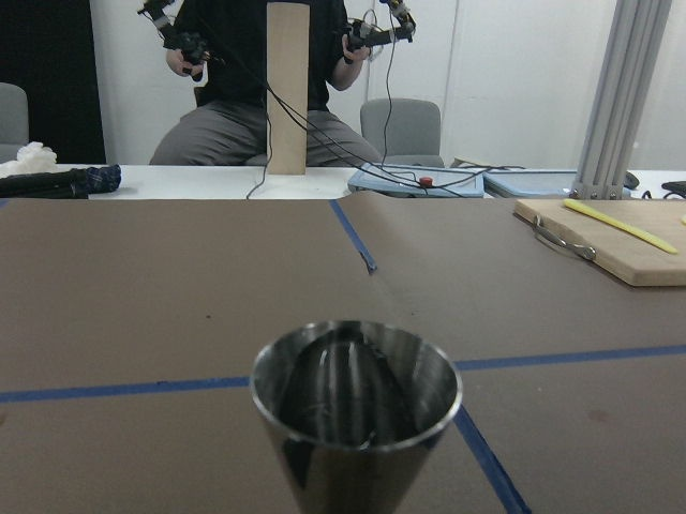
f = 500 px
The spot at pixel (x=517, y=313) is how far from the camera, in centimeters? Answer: ~39.7cm
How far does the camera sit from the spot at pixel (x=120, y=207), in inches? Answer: ~23.6in
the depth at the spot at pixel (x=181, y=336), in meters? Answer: ~0.341m
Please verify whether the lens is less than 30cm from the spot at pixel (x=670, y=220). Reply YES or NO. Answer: NO
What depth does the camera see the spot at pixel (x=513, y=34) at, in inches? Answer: ~100.2in
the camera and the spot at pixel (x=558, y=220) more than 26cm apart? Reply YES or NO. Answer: YES
